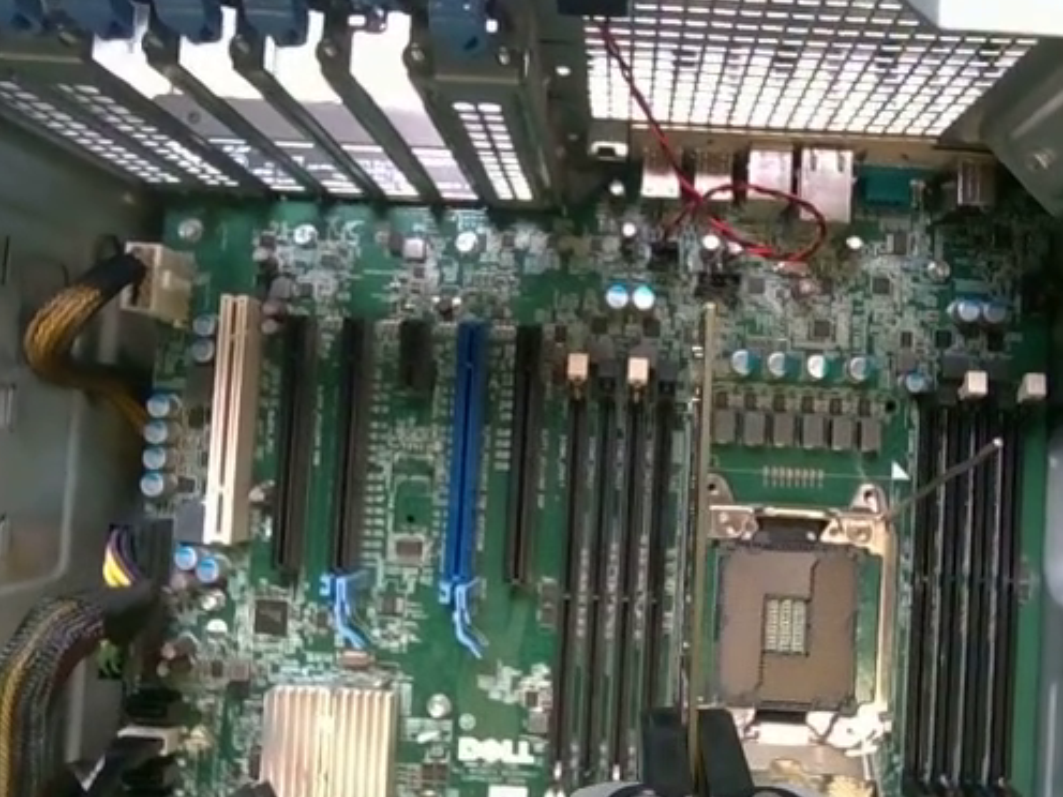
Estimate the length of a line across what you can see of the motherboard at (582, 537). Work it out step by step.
Physical size ≈ 30.8 cm
Opposite edges: (174, 560), (1041, 513)
Size in pixels = √((1041 - 174)² + (560 - 513)²) = 868 px
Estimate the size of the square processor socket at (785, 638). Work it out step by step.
Physical size ≈ 5.5 cm
Opposite edges: (784, 708), (788, 551)
Size in pixels = √((788 - 784)² + (708 - 551)²) = 157 px
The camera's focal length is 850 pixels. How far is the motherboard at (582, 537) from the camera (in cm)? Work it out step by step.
Distance from the camera = focal length · physical size / size in pixels = 850 · 30.8 / 868 = 30.2 cm
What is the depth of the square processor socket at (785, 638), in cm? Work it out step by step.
Distance from the camera = focal length · physical size / size in pixels = 850 · 5.5 / 157 = 29.8 cm
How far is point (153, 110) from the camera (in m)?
0.228
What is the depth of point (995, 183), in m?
0.284
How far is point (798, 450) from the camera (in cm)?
30.3
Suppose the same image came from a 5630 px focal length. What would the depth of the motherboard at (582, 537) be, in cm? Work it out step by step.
Distance from the camera = focal length · physical size / size in pixels = 5630 · 30.8 / 868 = 199.8 cm
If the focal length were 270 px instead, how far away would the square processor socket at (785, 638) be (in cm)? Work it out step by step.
Distance from the camera = focal length · physical size / size in pixels = 270 · 5.5 / 157 = 9.5 cm
